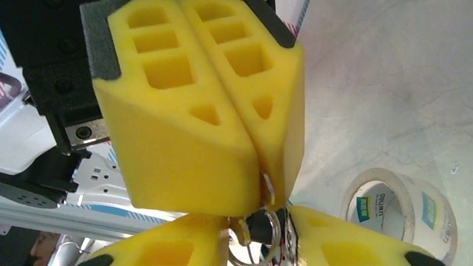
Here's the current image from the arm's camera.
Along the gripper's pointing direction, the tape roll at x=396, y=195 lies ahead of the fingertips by 15 cm.
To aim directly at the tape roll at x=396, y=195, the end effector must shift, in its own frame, down.
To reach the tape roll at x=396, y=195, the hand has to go right.
